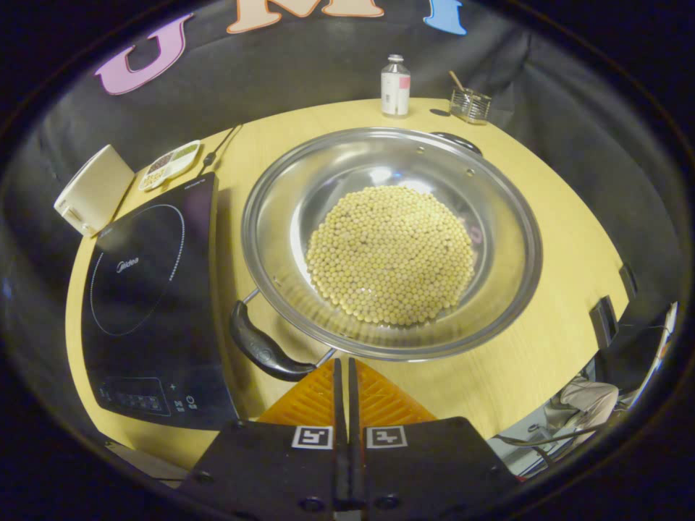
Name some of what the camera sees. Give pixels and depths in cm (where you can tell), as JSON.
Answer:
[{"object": "black induction cooktop", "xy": [146, 290], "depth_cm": 17.9}, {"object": "white toaster", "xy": [94, 189]}, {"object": "glass holder", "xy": [470, 106]}, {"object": "steel pot", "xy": [501, 217], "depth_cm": 20.7}, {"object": "small bottle", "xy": [395, 85]}]

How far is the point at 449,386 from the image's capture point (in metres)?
0.176

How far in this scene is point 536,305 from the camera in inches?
8.20

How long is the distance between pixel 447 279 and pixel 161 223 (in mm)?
349

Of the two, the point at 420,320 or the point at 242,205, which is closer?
the point at 420,320

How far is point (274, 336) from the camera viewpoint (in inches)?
8.32

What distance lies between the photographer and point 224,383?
0.139 metres

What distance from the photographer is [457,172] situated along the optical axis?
9.52 inches

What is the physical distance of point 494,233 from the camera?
8.45 inches

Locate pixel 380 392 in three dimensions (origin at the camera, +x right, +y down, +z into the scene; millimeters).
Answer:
(17, 76, 100)

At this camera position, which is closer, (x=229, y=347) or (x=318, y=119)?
(x=229, y=347)

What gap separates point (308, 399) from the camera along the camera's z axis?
0.306 ft

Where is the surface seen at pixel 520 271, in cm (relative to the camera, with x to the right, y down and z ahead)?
(15.2, 1.0, 16.3)

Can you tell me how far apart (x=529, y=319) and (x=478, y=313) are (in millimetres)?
108

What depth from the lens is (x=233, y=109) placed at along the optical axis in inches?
16.74

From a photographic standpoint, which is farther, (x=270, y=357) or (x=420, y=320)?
(x=420, y=320)

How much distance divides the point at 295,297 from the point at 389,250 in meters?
0.115

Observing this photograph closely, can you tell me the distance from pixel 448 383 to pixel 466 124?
0.613m
